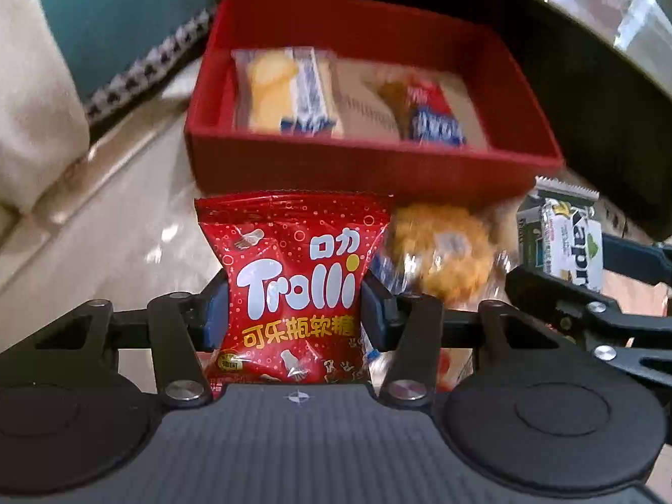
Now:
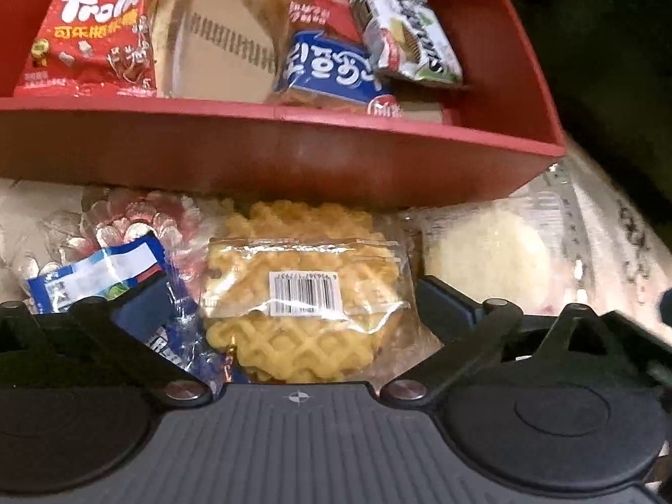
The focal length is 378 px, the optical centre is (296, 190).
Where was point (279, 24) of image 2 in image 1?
[398, 100]
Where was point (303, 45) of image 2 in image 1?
[423, 115]
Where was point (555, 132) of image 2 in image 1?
[558, 152]
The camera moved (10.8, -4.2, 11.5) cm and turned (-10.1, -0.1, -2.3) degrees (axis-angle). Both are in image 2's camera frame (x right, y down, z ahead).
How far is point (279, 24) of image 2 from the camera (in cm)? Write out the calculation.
Match in image 1: (398, 100)
Lens distortion: too large to triangulate
Estimated depth ≈ 19.8 cm
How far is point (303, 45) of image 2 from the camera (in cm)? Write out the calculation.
Match in image 1: (423, 115)
Lens distortion: too large to triangulate
Estimated depth ≈ 17.4 cm
